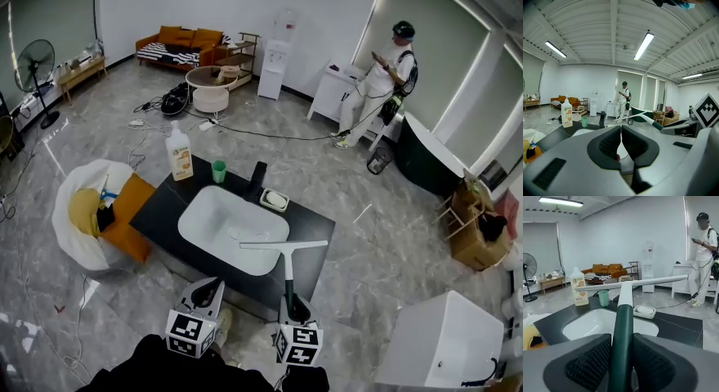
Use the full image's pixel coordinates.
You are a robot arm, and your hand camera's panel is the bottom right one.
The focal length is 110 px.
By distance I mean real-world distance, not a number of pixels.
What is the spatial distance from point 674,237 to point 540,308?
4.057 m

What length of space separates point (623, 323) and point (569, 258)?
197.80 inches

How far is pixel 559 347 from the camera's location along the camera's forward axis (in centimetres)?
7.6

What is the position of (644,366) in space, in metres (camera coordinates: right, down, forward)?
(0.020, 0.066, 0.092)

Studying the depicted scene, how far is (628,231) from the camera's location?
10.633 feet

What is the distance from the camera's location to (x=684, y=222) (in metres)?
2.278

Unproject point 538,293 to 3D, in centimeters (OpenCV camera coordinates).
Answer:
(-315.3, 5.4, 367.5)

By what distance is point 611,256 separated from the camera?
155.54 inches

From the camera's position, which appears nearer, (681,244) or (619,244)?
(681,244)

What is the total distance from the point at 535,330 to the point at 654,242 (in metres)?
3.353

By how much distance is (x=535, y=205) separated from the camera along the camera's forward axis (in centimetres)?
241.9

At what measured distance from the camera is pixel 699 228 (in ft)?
5.090

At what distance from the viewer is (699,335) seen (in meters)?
0.417

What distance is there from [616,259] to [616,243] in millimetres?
581

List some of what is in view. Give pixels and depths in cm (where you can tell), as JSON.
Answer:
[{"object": "blade", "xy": [630, 284]}, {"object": "green handle", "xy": [619, 339], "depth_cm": 11.1}]

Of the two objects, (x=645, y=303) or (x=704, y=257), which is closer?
(x=704, y=257)

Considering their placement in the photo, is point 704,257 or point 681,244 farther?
point 681,244

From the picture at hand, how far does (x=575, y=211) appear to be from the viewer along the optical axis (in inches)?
146.61
